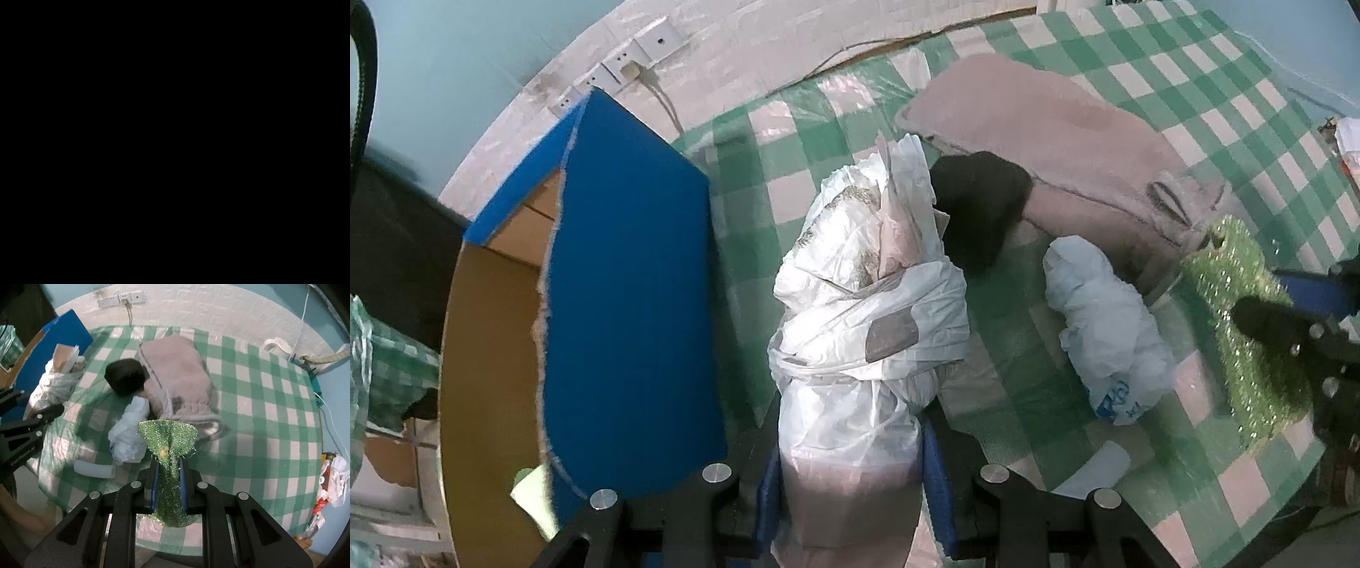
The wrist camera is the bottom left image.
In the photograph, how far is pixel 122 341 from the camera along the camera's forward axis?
0.782ft

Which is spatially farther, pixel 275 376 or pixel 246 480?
pixel 275 376

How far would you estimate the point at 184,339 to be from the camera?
212 millimetres

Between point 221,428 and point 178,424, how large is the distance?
0.363 ft

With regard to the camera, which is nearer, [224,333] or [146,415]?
[146,415]

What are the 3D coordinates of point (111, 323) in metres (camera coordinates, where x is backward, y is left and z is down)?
(-0.690, 0.413, -0.732)

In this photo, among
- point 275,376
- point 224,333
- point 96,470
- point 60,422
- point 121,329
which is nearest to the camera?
point 96,470

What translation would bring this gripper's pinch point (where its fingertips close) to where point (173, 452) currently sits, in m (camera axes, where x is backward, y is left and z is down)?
(0.023, -0.002, -0.015)

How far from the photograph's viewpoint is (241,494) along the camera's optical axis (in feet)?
0.208

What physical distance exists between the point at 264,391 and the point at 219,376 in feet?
0.313

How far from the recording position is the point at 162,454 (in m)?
0.106

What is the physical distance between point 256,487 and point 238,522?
0.503 feet

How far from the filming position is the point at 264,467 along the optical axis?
0.169m

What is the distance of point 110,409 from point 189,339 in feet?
0.619

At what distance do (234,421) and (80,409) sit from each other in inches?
10.13

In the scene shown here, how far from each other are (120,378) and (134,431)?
79 mm

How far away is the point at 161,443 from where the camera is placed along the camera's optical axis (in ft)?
0.356

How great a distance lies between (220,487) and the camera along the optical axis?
0.164 m

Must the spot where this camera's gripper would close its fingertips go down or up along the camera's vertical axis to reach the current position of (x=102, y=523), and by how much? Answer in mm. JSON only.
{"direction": "down", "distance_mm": 17}

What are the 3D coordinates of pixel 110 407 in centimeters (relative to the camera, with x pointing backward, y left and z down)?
(-20.4, 9.7, -3.0)

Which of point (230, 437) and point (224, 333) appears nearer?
point (230, 437)

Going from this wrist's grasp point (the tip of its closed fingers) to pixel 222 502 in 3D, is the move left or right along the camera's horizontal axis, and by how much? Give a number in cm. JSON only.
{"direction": "right", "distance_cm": 2.7}

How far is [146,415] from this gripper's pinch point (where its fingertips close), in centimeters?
7.1

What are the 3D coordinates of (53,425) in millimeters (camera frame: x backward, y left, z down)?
(-181, 212, 1)

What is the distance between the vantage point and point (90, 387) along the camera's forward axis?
8.25 inches

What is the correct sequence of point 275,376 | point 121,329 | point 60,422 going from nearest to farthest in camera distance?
1. point 60,422
2. point 275,376
3. point 121,329

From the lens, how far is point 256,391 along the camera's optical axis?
0.207 meters
